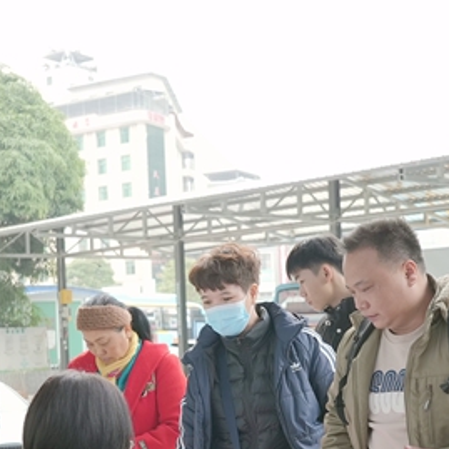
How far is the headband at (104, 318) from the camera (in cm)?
350.0
